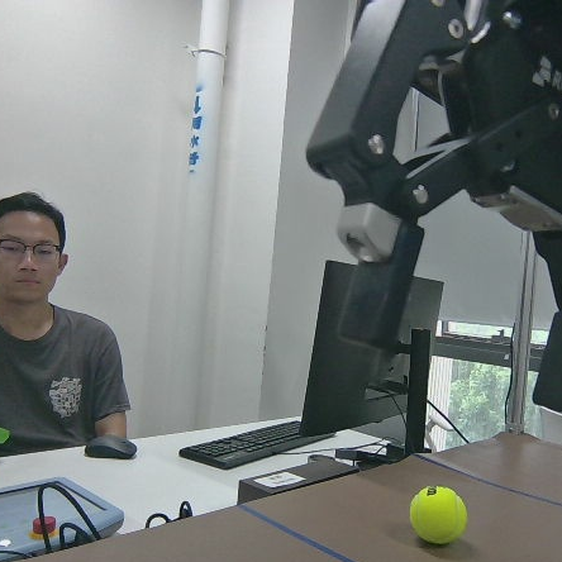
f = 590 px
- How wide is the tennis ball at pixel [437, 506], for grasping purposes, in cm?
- 6.6 cm.
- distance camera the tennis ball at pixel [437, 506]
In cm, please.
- 69.3 cm.
